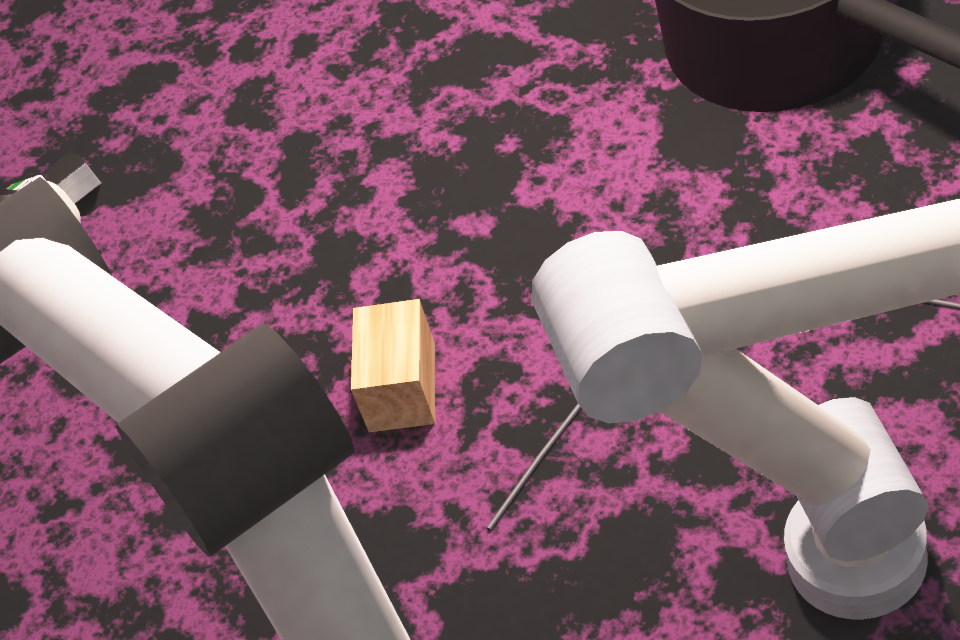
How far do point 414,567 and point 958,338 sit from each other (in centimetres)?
38.4

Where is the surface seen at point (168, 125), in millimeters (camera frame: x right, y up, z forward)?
(-247, 154, 1547)

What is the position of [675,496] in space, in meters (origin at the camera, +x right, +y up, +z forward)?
(0.124, -0.112, 1.244)

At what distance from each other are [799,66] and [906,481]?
0.411 m

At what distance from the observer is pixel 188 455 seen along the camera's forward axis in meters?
0.747

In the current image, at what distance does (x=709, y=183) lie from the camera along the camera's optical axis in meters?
1.400

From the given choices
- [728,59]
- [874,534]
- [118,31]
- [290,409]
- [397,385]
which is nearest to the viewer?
[290,409]

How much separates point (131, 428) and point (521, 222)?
2.246 feet

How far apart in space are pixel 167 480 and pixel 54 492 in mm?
627

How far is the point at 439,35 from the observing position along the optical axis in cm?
155.0

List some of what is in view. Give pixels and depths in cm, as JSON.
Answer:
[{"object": "block", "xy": [393, 365], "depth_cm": 128.9}]

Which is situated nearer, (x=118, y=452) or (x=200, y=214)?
(x=118, y=452)

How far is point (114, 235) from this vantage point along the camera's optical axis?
1.484 meters

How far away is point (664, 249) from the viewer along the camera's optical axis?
1370 mm

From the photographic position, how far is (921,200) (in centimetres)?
135.3

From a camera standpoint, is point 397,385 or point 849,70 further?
point 849,70

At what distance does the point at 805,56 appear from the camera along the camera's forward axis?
138.8 cm

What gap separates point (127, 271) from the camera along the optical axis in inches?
57.40
